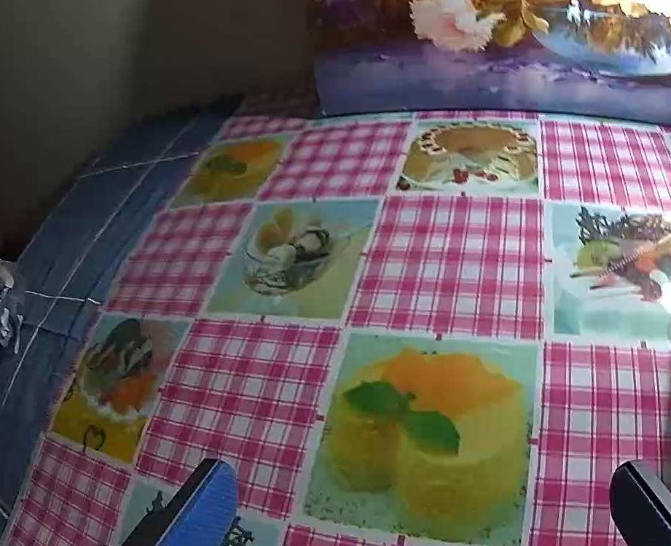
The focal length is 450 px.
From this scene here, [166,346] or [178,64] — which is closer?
[166,346]

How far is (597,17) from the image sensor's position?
314mm

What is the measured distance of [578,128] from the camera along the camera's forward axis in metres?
0.359

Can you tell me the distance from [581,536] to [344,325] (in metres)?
0.187

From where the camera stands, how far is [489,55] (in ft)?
1.247

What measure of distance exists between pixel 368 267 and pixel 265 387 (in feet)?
0.356

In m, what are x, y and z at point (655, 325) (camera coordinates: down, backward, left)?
(0.026, -0.216, -0.189)

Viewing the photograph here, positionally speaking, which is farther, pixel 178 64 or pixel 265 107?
pixel 178 64

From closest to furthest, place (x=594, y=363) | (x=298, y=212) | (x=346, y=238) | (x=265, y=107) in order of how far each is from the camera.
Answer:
(x=594, y=363) → (x=346, y=238) → (x=298, y=212) → (x=265, y=107)

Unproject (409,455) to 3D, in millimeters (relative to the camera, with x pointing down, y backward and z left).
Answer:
(94, -215, -36)

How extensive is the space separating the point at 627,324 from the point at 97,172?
71.6cm

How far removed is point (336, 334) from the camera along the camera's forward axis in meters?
0.281

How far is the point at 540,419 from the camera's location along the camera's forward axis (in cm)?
20.4

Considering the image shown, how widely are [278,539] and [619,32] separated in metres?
0.480

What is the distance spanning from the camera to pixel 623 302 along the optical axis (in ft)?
0.762

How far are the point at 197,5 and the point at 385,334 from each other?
556mm

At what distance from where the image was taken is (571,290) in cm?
25.1

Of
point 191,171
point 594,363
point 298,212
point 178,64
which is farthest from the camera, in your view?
point 178,64

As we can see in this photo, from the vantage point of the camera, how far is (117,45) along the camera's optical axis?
0.615 m

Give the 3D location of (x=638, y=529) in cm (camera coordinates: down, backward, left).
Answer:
(5.6, -6.9, -6.5)

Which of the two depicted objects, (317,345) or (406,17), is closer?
(317,345)

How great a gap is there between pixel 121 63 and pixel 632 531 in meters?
0.833

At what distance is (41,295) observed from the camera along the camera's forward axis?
1.481ft
